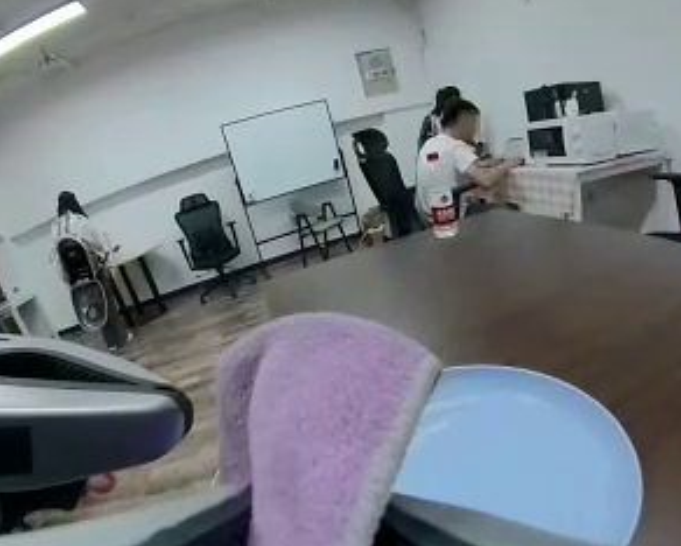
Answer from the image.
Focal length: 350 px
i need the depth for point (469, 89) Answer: about 395.7 cm
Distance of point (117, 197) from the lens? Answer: about 374.9 cm
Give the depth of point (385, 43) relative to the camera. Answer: about 434.3 cm
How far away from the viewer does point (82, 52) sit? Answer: about 330.0 cm
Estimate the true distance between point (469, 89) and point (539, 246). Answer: about 399.4 cm
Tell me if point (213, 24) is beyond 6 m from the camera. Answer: no
